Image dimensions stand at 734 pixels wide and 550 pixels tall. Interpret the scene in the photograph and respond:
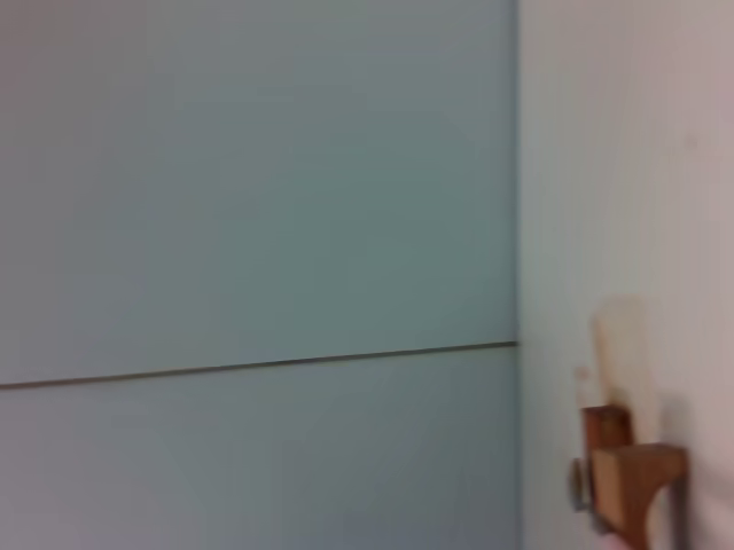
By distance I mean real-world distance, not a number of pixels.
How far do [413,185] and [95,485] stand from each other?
0.367 m

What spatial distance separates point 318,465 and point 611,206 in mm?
355

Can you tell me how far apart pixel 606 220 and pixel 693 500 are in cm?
14.3

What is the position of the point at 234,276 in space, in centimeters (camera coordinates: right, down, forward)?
(-11.5, 0.0, 56.7)

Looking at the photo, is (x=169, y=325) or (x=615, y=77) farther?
(x=169, y=325)

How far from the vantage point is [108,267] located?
567 millimetres

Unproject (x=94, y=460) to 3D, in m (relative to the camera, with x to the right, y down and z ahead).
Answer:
(-0.235, 0.154, 0.589)

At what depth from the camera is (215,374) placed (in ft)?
1.903

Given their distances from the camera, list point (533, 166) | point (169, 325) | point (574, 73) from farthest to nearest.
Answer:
1. point (169, 325)
2. point (533, 166)
3. point (574, 73)

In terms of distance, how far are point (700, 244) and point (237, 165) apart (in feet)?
1.259

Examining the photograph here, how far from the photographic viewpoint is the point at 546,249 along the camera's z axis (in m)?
0.476

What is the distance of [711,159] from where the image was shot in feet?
0.810

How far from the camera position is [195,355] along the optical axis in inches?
22.66

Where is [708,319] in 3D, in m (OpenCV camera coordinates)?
(0.122, 0.016, 0.256)

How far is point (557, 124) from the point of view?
436 millimetres

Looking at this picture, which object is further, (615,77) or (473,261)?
(473,261)

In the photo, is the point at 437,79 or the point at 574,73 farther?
the point at 437,79

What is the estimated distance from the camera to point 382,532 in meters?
0.602

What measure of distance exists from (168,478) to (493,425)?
27.9 centimetres

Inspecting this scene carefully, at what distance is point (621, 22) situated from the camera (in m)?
0.323

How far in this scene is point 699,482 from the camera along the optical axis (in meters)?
0.270

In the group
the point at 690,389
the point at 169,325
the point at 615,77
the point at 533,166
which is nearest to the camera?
the point at 690,389

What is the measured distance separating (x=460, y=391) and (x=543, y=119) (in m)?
0.236
